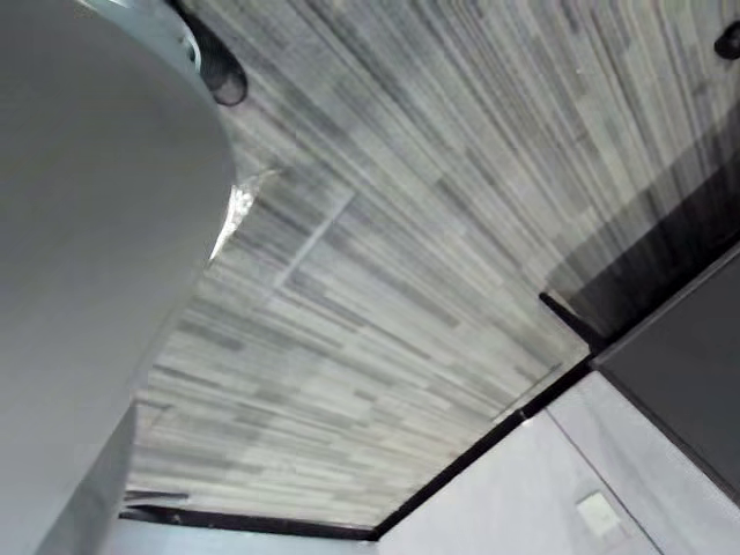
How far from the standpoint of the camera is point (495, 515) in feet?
3.370

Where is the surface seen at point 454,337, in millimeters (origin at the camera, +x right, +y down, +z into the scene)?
(196, 130, 907)

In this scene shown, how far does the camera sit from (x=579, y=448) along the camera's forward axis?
1020 mm

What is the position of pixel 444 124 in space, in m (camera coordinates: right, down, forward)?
(0.126, -0.318, 0.679)

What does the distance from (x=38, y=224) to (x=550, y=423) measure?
1.248m

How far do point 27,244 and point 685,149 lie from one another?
1283 mm

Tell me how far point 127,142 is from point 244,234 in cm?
55.3

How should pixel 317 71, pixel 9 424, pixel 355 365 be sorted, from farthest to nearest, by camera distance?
1. pixel 355 365
2. pixel 317 71
3. pixel 9 424

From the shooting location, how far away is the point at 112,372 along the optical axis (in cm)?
10.1

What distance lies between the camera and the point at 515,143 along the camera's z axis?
75.0 centimetres

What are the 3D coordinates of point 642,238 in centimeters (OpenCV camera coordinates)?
(78.7, -14.6, 104.5)

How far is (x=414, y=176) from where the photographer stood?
0.703 metres

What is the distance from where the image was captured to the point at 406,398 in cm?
94.2

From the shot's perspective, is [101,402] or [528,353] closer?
[101,402]

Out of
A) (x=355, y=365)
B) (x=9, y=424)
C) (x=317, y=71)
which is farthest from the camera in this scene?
(x=355, y=365)

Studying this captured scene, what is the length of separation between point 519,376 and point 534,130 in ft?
2.231

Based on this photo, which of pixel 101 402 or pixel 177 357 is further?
pixel 177 357

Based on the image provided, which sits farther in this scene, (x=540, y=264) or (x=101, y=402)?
(x=540, y=264)

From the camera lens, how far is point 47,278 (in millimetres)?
82

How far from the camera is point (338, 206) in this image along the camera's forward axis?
26.22 inches

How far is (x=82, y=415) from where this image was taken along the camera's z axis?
93mm

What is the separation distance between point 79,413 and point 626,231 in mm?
1225

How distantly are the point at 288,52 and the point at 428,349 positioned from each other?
68.9 centimetres
